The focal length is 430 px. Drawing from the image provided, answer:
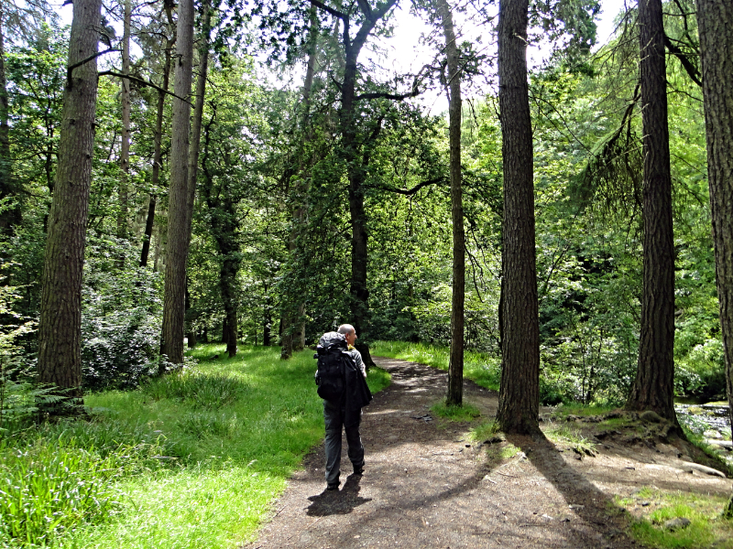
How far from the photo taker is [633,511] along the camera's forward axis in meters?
3.97

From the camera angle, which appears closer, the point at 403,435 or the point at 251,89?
the point at 403,435

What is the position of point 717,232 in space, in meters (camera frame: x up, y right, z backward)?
(0.34, 2.86, -3.54)

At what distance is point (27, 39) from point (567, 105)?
605 inches

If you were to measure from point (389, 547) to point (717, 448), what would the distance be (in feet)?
25.0

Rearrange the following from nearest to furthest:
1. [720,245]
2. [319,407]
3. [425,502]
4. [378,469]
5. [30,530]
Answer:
[30,530] < [720,245] < [425,502] < [378,469] < [319,407]

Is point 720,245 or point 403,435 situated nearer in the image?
point 720,245

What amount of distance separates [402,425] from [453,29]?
7219 mm

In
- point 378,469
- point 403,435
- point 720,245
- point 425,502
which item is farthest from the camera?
point 403,435

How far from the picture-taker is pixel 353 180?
39.9 feet

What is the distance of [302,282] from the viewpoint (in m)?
12.1

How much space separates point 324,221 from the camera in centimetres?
1234

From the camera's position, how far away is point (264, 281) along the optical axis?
61.1 feet

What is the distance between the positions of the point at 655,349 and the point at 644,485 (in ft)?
11.1

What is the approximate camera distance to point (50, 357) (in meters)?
5.99

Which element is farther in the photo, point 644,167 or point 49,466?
point 644,167

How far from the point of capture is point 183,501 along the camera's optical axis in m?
3.92

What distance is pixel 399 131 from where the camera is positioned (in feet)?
39.9

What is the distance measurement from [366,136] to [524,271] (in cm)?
734

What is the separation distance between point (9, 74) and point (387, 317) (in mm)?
12570

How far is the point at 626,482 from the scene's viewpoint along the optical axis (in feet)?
15.5

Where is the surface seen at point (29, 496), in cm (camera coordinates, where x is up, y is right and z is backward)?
(-161, -244, -314)

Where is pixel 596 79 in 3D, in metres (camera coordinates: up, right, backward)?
(4.18, 4.91, -9.30)
